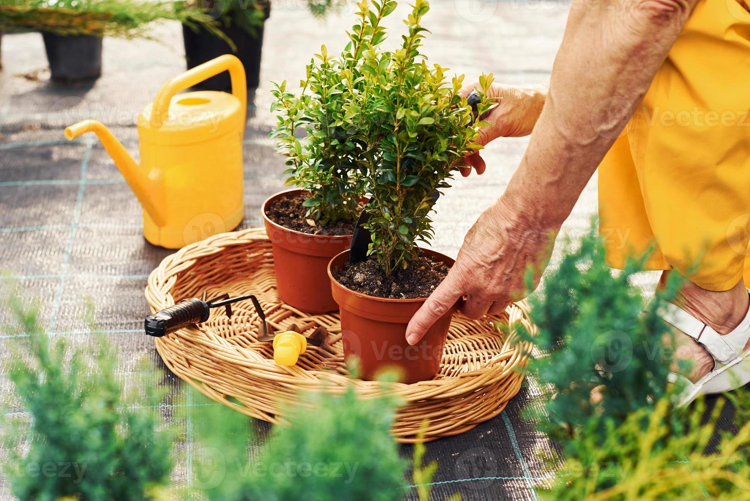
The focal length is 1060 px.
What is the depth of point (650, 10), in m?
1.104
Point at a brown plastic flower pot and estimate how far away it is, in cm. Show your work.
Pixel: (388, 330)
Opposite edges: (328, 273), (437, 370)
Size in the image = √((437 - 328)² + (370 - 273)²) = 146 px
Real size ≈ 17.2 cm
Depth = focal length · real size / size in the image = 1060 · 17.2 / 146 = 124.9 cm
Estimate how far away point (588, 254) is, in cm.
95.2
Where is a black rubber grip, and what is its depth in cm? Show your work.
Pixel: (176, 317)
Opposite edges: (145, 328), (208, 306)
Size in the image = √((208 - 145)² + (328 - 306)²) = 67 px
Real size ≈ 7.8 cm
Depth = focal length · real size / size in the image = 1060 · 7.8 / 67 = 123.4 cm
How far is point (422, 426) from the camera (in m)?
1.182
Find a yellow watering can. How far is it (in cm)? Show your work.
Pixel: (185, 156)
Opposite edges: (167, 247), (205, 63)
Size in the image = √((205 - 167)² + (247 - 63)²) = 188 px
Real size ≈ 29.3 cm
Depth = focal length · real size / size in the image = 1060 · 29.3 / 188 = 165.2 cm
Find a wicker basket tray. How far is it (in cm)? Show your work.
Pixel: (320, 369)
Opposite edges: (148, 300), (514, 393)
Size in the image = √((514 - 148)² + (393 - 300)²) = 378 px
Real size ≈ 46.1 cm
Depth = focal length · real size / size in the image = 1060 · 46.1 / 378 = 129.3 cm
